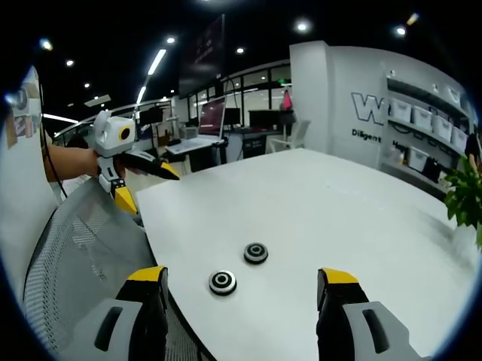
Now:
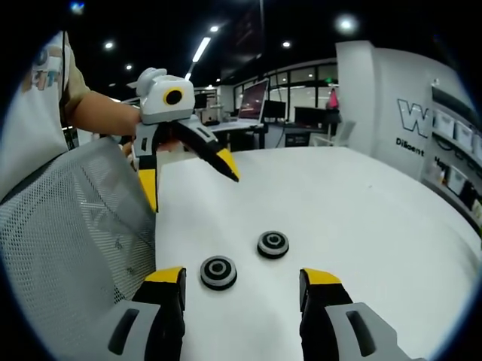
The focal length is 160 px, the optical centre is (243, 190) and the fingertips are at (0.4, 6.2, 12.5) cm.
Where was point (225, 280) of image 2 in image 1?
[228, 287]
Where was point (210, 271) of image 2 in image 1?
[216, 282]
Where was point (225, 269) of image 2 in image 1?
[227, 279]
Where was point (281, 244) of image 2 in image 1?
[262, 252]
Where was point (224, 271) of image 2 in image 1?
[227, 281]
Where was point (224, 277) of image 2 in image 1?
[228, 285]
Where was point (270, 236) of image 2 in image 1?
[253, 247]
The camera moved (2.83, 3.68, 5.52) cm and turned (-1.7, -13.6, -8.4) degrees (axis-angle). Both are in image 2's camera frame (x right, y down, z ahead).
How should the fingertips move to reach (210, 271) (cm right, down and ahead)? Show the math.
In image 1: (216, 282)
Lens distortion: too large to triangulate
Estimated depth ≈ 16.0 cm
Right of the camera ≈ -3.7 cm
Down from the camera ≈ 9.1 cm
From the fingertips = (right, down, depth) − fingertips = (-3.7, 9.1, 16.0) − (0.4, 6.2, 12.5) = (-4.1, 2.9, 3.5) cm
Between the fingers? no
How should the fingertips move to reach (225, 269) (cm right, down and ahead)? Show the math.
In image 1: (227, 279)
Lens distortion: too large to triangulate
Estimated depth ≈ 16.3 cm
Right of the camera ≈ -2.0 cm
Down from the camera ≈ 8.9 cm
From the fingertips = (right, down, depth) − fingertips = (-2.0, 8.9, 16.3) − (0.4, 6.2, 12.5) = (-2.4, 2.7, 3.8) cm
Between the fingers? no
